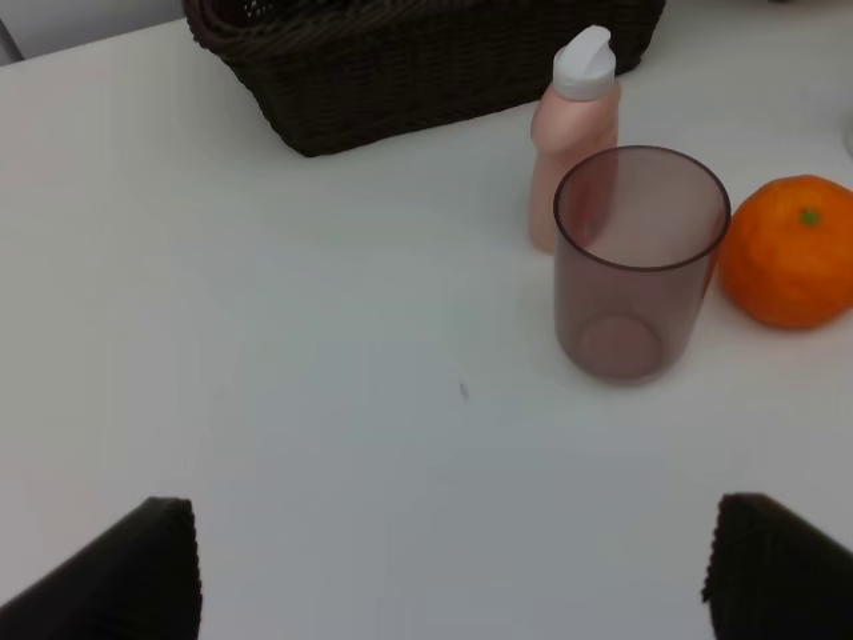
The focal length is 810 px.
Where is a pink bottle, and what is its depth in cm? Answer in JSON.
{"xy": [576, 120], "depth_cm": 38.5}
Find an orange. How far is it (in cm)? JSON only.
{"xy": [787, 252], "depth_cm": 38.3}
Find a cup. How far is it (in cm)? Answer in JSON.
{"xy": [641, 212], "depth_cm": 37.8}
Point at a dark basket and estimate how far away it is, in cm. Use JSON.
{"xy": [344, 74], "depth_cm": 45.8}
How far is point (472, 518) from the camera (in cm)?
36.6
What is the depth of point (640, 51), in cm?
52.1
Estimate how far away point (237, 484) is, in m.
0.382
